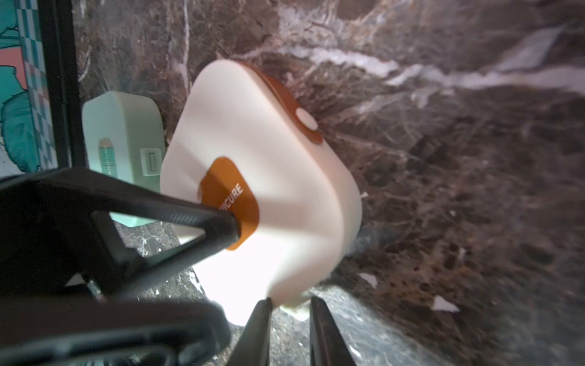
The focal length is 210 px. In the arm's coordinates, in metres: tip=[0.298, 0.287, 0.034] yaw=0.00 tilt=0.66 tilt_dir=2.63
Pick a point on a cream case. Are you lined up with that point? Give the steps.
Cream case: at (284, 177)
Where the gripper would land if lowered straight down: (291, 305)
Gap right in the picture ≈ 0.000 m
Gap up in the picture ≈ 0.056 m
Picture right, in the arm's axes = (cos(yaw), sin(yaw)) = (cos(0.00), sin(0.00)) = (1.000, 0.000)
Picture up, in the arm's axes = (-sin(yaw), cos(yaw)) = (0.000, 1.000)
Move = gap right * picture right + gap up * picture up = 0.000 * (1.000, 0.000) + 0.056 * (0.000, 1.000) = (0.000, 0.056) m
New position = tip + move = (0.298, 0.287) + (0.000, 0.056) = (0.298, 0.343) m
Length of the move = sqrt(0.000^2 + 0.056^2) = 0.056 m
Lined up (within 0.02 m)? 0.056 >= 0.02, so no
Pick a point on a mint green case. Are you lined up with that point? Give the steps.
Mint green case: at (126, 136)
Where the gripper would land if lowered straight down: (291, 305)
Gap right in the picture ≈ -0.146 m
Gap up in the picture ≈ 0.076 m
Picture right, in the arm's axes = (cos(yaw), sin(yaw)) = (cos(0.00), sin(0.00)) = (1.000, 0.000)
Picture up, in the arm's axes = (-sin(yaw), cos(yaw)) = (0.000, 1.000)
Move = gap right * picture right + gap up * picture up = -0.146 * (1.000, 0.000) + 0.076 * (0.000, 1.000) = (-0.146, 0.076) m
New position = tip + move = (0.298, 0.287) + (-0.146, 0.076) = (0.152, 0.363) m
Length of the move = sqrt((-0.146)^2 + 0.076^2) = 0.165 m
Lined up (within 0.02 m)? 0.165 >= 0.02, so no
